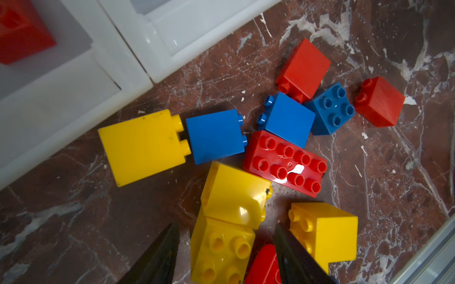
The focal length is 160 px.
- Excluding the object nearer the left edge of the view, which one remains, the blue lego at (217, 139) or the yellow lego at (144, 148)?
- The blue lego.
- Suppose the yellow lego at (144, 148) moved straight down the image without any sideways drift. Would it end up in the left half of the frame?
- Yes.
